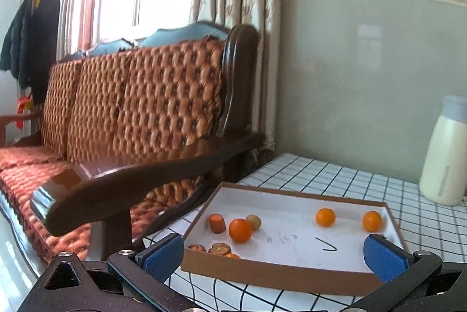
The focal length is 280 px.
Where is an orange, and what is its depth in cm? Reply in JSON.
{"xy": [239, 230], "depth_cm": 43.1}
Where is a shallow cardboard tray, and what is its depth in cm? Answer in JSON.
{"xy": [292, 253], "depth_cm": 42.5}
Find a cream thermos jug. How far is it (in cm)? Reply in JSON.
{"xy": [453, 142], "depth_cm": 56.2}
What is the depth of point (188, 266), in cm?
35.2
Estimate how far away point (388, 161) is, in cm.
78.0
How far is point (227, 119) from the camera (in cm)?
76.5
